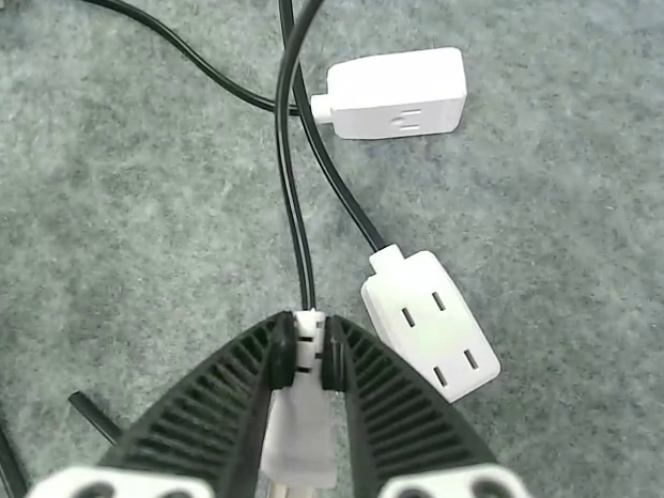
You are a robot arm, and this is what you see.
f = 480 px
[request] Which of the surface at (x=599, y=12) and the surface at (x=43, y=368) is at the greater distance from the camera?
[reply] the surface at (x=599, y=12)
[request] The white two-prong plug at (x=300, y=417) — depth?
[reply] 5.0 inches
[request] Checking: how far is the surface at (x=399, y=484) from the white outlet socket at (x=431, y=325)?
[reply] 3.7 inches
